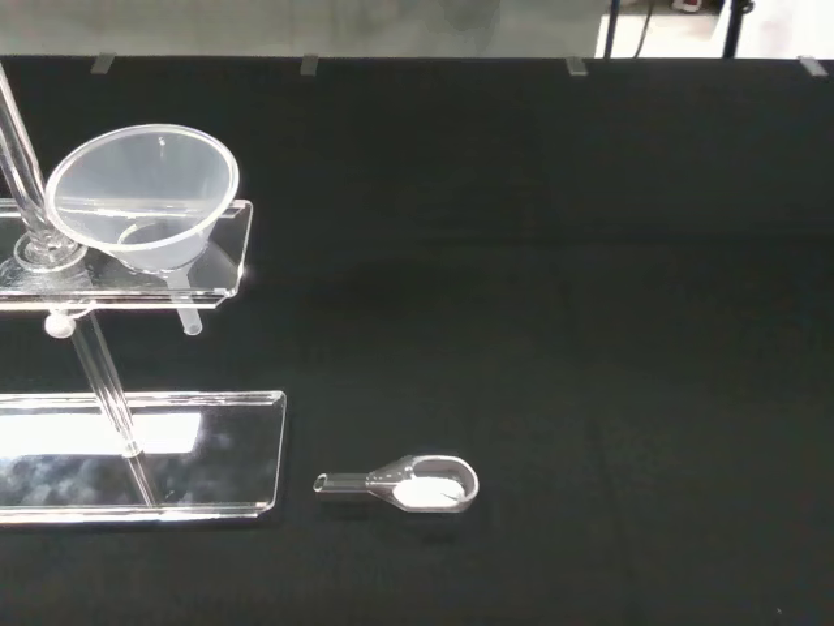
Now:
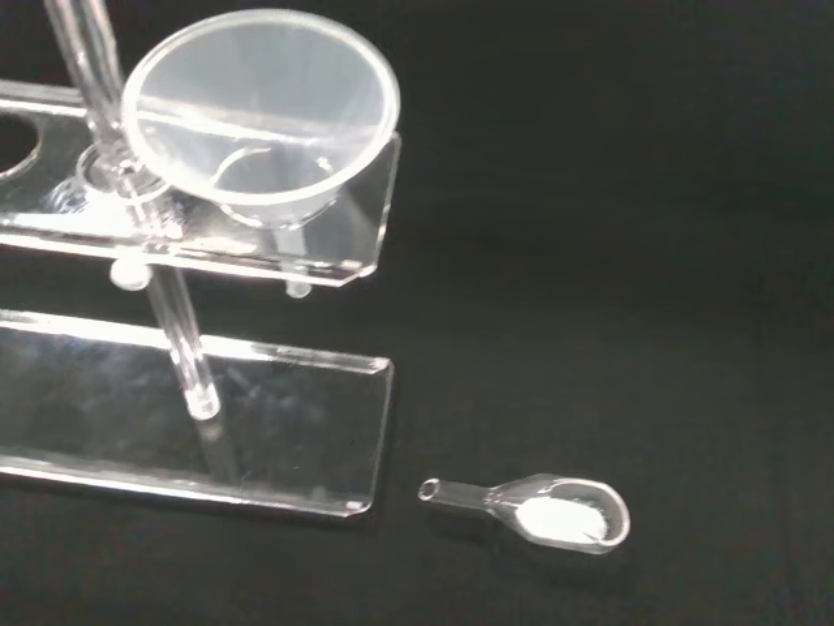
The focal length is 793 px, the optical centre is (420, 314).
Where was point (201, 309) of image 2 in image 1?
[125, 371]
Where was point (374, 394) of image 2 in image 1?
[272, 419]
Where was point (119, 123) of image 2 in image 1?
[44, 216]
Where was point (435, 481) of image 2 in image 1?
[325, 475]
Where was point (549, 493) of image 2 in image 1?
[412, 470]
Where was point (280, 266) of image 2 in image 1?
[170, 299]
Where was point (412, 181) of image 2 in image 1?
[293, 254]
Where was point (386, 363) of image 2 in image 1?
[280, 394]
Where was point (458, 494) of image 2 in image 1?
[343, 482]
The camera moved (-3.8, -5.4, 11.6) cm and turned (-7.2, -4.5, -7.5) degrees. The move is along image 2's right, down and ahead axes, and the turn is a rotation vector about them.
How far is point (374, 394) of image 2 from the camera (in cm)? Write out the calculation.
In image 1: (272, 419)
Lens distortion: small
Corrected for the turn = (272, 419) rotated by (7.2, 4.5, 7.5) degrees = (331, 303)
Shift in y = 303 - 394 = -91 px
Pixels from centre = 303 - 314 = -11 px
Depth = (focal length · move down - pixels from centre · move ahead) / shift = (793 · (-5.4) - (-11) · 11.6) / (-91) = (-4282.2 - (-127.6)) / (-91) = -4154.6 / (-91) = 45.7 cm
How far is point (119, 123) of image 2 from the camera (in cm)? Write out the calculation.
In image 1: (44, 216)
Lens distortion: small
Corrected for the turn = (44, 216) rotated by (7.2, 4.5, 7.5) degrees = (131, 73)
Shift in y = 73 - 123 = -50 px
Pixels from centre = 73 - 314 = -241 px
Depth = (focal length · move down - pixels from centre · move ahead) / shift = (793 · (-5.4) - (-241) · 11.6) / (-50) = (-4282.2 - (-2795.6)) / (-50) = -1486.6 / (-50) = 29.7 cm
